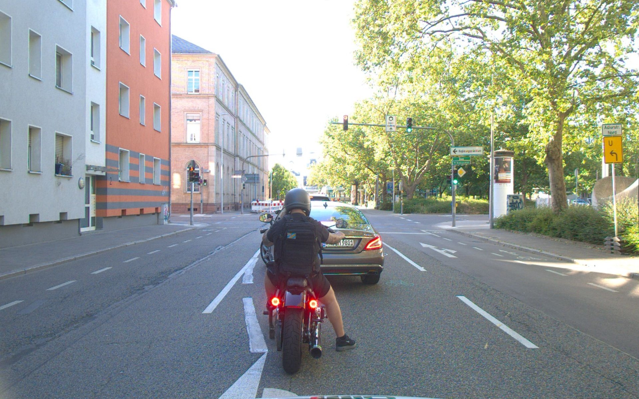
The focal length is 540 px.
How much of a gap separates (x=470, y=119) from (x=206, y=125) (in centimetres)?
2449

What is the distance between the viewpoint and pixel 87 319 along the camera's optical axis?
23.1 ft

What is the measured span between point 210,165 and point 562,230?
1358 inches

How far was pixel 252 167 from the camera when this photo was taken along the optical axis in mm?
73818

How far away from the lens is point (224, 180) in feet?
176

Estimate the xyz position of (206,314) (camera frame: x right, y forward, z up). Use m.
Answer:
(-1.57, 7.11, -1.49)

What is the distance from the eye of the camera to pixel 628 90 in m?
20.2

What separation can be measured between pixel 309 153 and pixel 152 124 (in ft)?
82.9

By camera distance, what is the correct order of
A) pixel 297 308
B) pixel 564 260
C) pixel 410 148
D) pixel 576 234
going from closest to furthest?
pixel 297 308, pixel 564 260, pixel 576 234, pixel 410 148

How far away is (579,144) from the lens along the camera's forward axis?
2681 centimetres

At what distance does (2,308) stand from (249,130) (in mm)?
63967

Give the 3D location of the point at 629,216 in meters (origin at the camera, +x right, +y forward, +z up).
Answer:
(8.72, 15.38, -0.55)

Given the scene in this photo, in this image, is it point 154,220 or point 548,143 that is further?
point 154,220

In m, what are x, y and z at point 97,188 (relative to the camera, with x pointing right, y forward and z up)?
(-9.25, 21.84, 0.29)

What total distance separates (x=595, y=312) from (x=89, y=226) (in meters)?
18.9

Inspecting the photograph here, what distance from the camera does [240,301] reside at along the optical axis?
8046 mm

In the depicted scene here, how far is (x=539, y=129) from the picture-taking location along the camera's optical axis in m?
22.1

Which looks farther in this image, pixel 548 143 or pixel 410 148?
pixel 410 148

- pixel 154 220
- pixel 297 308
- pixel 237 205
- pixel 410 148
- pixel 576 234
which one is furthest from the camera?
pixel 237 205

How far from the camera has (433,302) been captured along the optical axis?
8045 millimetres

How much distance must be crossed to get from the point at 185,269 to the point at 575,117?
17535 millimetres

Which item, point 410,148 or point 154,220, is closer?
point 154,220

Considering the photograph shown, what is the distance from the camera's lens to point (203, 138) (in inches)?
1895
